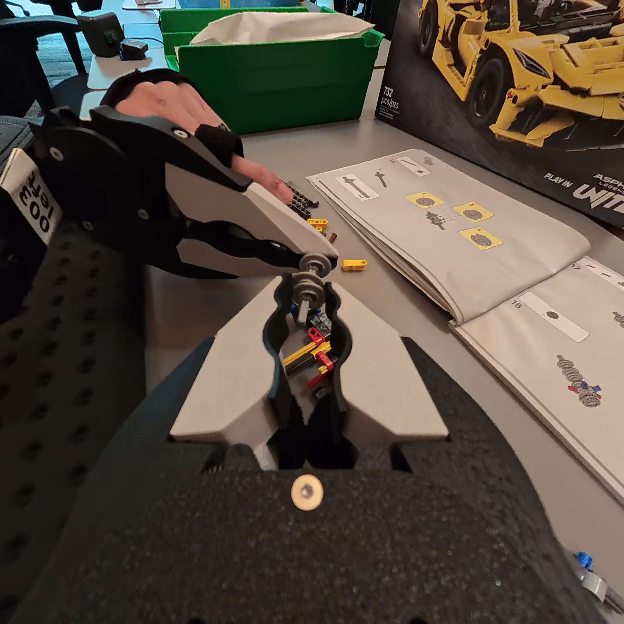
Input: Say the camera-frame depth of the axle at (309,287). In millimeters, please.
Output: 141
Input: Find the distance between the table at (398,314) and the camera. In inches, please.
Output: 9.1
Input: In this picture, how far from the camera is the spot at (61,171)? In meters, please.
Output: 0.135
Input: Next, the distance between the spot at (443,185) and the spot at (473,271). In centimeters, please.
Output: 16.6
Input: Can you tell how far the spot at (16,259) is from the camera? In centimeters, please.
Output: 11.5
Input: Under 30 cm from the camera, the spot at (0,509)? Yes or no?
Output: Yes.
